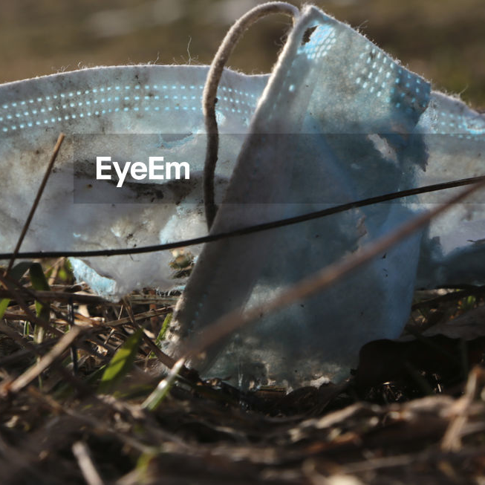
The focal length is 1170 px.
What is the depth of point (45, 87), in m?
0.262
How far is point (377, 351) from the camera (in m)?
0.245
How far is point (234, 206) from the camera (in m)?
0.237
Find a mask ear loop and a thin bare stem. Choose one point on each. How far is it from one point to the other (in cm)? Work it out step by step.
Mask ear loop: pixel (215, 86), depth ≈ 24.4 cm
Thin bare stem: pixel (324, 213), depth ≈ 24.1 cm
Difference across the image ≈ 3.5 cm
Depth difference = 24.4 - 24.1 = 0.3 cm
Straight-line distance = √(difference across the image² + depth difference²) = √(3.5² + 0.3²) = 3.5 cm
